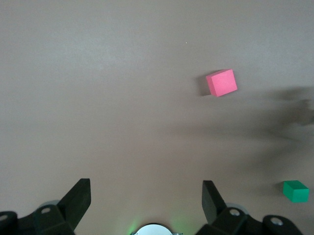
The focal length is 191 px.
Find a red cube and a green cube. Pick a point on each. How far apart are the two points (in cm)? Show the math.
Red cube: at (221, 83), depth ≈ 51.7 cm
Green cube: at (296, 191), depth ≈ 61.0 cm
Difference across the image ≈ 42.9 cm
Depth difference = 61.0 - 51.7 = 9.3 cm
Straight-line distance = sqrt(difference across the image^2 + depth difference^2) = sqrt(42.9^2 + 9.3^2) = 43.9 cm
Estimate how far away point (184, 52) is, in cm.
55.3
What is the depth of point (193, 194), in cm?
67.0
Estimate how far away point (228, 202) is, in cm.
67.8
